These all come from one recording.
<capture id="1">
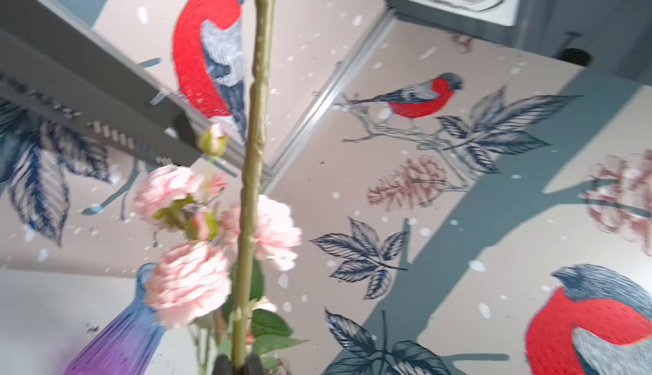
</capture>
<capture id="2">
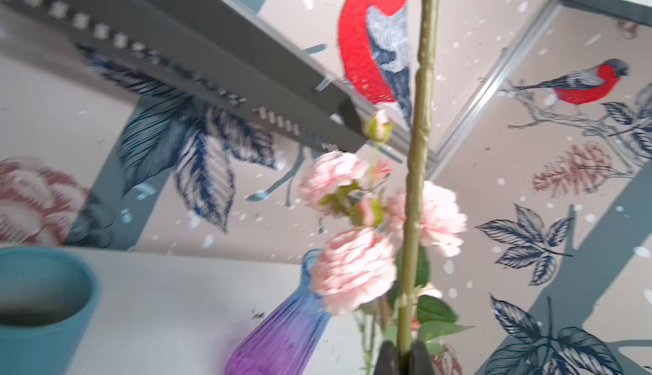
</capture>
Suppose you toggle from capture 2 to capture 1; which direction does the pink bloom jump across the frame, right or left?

left

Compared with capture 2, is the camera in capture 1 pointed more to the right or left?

right

